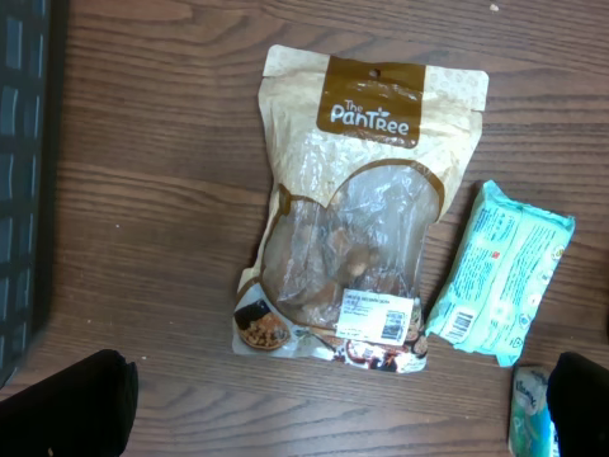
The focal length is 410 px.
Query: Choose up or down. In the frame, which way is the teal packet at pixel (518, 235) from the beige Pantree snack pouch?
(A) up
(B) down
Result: (B) down
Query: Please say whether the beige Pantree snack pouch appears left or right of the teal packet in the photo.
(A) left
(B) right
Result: (A) left
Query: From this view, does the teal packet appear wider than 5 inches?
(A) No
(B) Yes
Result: (A) No
